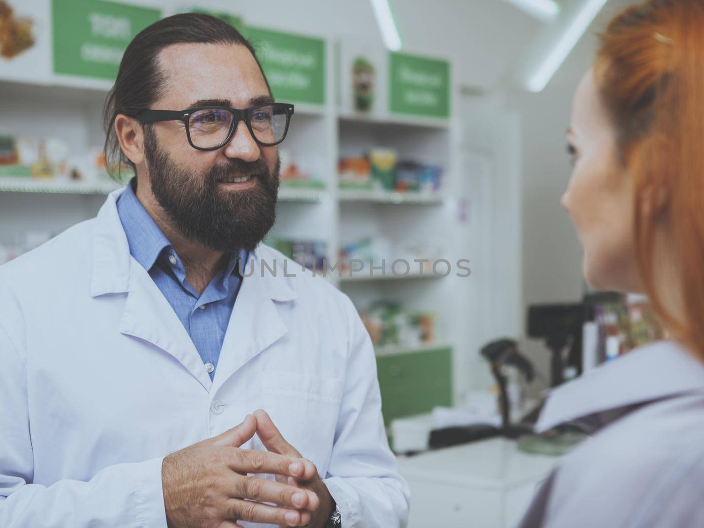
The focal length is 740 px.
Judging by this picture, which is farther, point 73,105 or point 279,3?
point 279,3

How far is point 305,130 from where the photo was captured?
3.99 meters

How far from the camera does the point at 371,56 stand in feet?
13.5

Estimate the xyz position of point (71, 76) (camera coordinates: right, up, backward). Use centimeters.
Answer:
(-116, 78, -309)

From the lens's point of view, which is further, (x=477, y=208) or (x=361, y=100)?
(x=477, y=208)

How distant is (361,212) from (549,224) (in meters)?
2.09

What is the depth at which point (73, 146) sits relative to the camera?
3.52 metres

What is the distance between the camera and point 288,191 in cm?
375

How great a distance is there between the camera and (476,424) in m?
2.90

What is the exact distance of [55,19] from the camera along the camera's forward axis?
3.01m

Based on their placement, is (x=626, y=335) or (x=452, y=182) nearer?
(x=626, y=335)

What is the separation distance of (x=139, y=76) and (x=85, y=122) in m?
2.27

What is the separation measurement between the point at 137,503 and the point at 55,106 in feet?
9.16

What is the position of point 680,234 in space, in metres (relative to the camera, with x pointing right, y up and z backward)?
(0.27, 0.02, -0.61)

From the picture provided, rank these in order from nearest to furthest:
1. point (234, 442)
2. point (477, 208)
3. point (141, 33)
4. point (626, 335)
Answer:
point (234, 442)
point (141, 33)
point (626, 335)
point (477, 208)

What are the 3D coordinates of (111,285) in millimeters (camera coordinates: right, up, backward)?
(-420, -38, -1301)

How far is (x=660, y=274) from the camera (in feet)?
2.19

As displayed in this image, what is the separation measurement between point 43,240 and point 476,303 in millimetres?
3051

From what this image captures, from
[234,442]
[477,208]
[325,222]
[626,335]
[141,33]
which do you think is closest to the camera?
[234,442]

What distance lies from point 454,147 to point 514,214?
0.80 meters

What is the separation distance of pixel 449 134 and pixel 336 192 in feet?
3.18

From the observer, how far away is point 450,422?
9.67 feet

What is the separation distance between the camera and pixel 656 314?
0.67 meters
